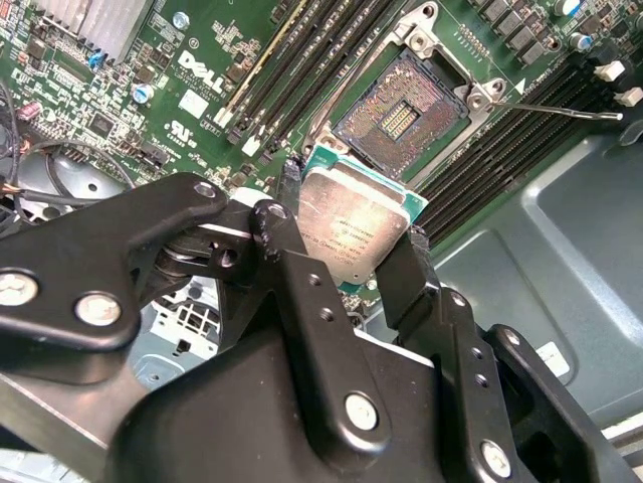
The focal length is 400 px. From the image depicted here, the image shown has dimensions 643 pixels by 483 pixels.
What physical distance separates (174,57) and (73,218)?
16.5 cm

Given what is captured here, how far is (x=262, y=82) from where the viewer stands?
21.3cm

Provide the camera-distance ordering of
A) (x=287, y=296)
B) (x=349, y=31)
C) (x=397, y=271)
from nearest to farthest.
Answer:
(x=287, y=296) < (x=397, y=271) < (x=349, y=31)

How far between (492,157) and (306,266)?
186mm

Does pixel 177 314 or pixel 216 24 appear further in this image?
pixel 177 314

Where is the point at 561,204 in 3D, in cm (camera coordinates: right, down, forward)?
(13.9, -2.0, 22.7)

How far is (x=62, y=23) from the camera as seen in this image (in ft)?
0.638

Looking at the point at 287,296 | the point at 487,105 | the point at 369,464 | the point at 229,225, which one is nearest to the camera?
the point at 369,464

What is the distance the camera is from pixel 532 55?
20.2 cm

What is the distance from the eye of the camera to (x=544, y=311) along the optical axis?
195mm

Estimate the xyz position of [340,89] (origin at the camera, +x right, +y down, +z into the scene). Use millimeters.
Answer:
(11, -81, 215)

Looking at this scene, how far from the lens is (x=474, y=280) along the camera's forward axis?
0.243 meters

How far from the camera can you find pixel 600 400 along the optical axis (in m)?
0.154

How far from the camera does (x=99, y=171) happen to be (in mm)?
259

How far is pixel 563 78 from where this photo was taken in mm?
212

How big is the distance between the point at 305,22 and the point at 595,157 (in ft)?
0.584

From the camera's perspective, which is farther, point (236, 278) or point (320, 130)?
point (320, 130)

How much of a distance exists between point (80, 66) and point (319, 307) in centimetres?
21.3

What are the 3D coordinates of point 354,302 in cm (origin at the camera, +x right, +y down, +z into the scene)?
(2.6, 4.8, 30.7)

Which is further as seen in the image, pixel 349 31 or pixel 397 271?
pixel 349 31

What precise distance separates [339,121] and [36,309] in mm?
191

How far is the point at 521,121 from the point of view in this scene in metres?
0.226
